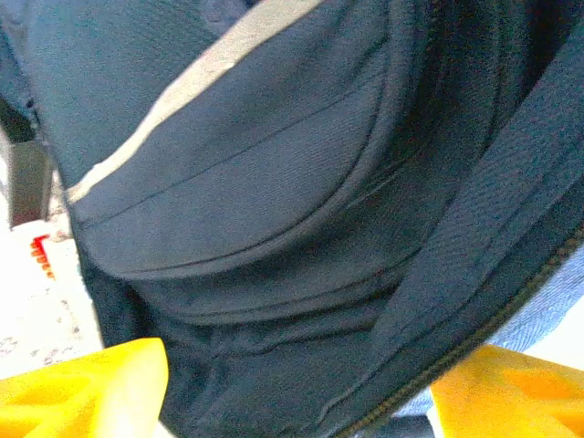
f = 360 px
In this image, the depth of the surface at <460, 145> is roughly 9.0 centimetres.
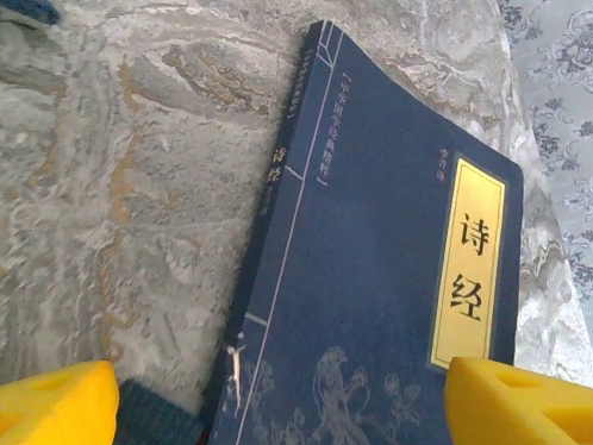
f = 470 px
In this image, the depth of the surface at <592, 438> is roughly 7.4 centimetres.
